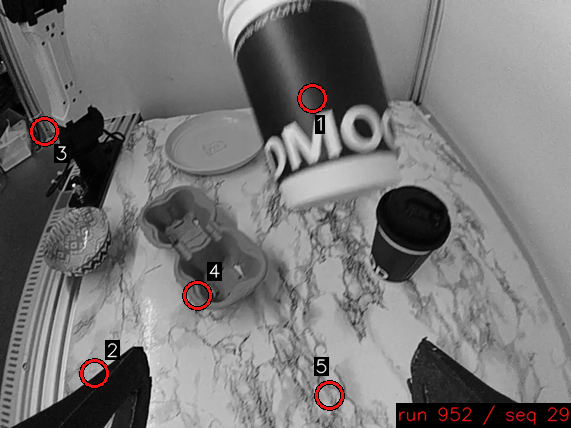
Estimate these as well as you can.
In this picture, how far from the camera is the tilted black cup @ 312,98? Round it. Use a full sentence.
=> The tilted black cup @ 312,98 has a depth from the camera of 0.12 m.
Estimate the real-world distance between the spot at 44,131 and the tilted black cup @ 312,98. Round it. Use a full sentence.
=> The direct distance between the spot at 44,131 and the tilted black cup @ 312,98 works out to 0.87 m.
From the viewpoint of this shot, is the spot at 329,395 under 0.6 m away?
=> yes
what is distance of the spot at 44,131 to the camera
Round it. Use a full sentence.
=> In this image, the depth of the spot at 44,131 is roughly 0.66 m.
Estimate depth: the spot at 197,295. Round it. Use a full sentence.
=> In this image, the depth of the spot at 197,295 is roughly 0.34 m.
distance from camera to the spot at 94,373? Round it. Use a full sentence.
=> In this image, the depth of the spot at 94,373 is roughly 0.30 m.
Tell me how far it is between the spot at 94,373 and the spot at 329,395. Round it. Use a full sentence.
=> The spot at 94,373 and the spot at 329,395 sit about 0.29 m from each other.
